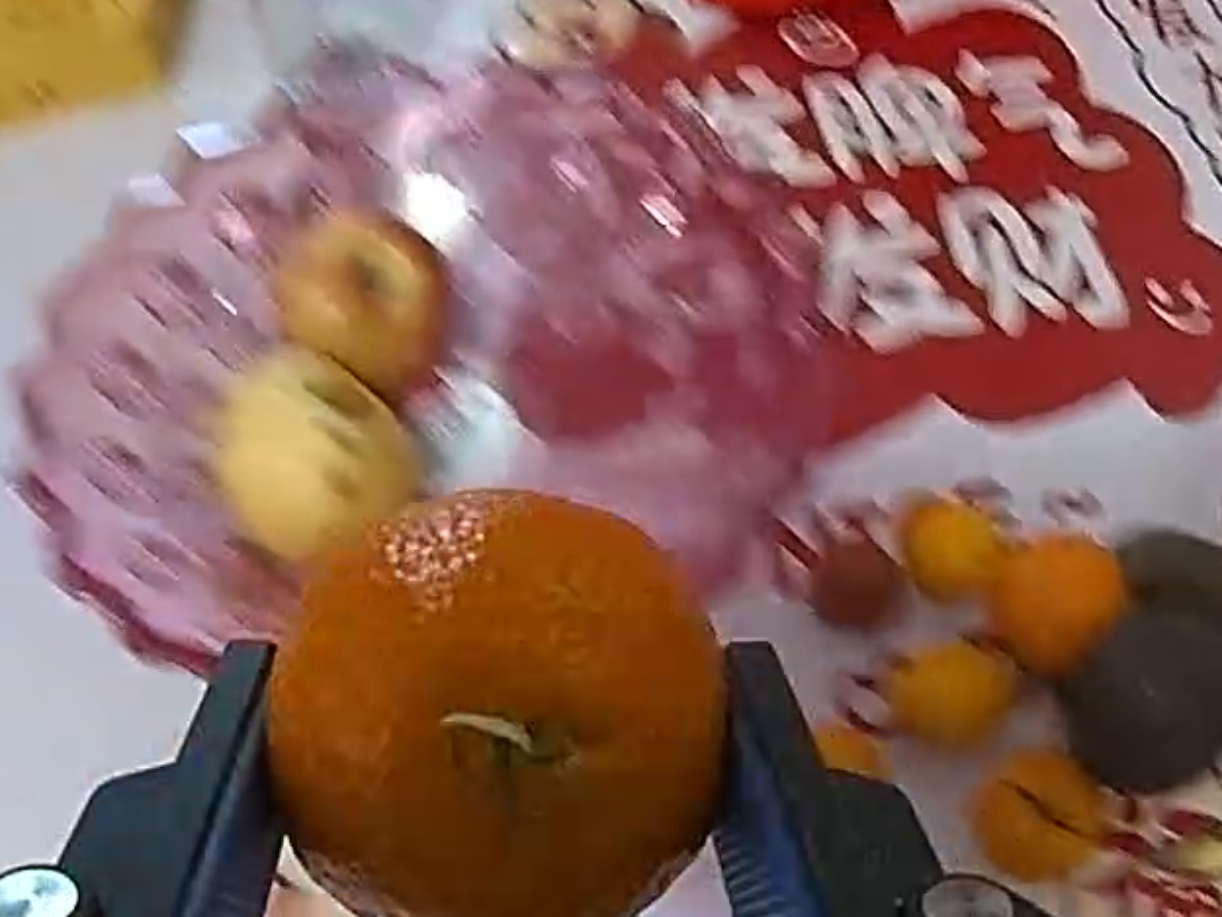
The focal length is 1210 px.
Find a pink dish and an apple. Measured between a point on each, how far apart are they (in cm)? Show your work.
Pink dish: at (634, 358), depth ~ 44.6 cm
Apple: at (362, 288), depth ~ 41.8 cm
Difference in the image plane ~ 10.1 cm
Depth difference = 44.6 - 41.8 = 2.8 cm
Distance = sqrt(difference in the image plane**2 + depth difference**2) = sqrt(10.1**2 + 2.8**2) = 10.5 cm
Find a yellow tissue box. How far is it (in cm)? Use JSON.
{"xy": [36, 32], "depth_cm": 58.1}
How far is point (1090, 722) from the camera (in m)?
0.295
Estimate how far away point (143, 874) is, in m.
0.082
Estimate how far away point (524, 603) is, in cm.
9.7
